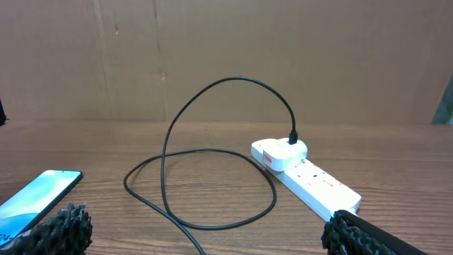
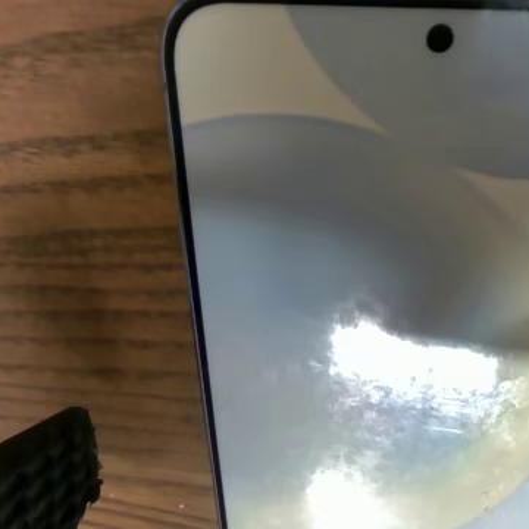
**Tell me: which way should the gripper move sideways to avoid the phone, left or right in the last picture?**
Left

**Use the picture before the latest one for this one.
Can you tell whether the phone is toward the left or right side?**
Left

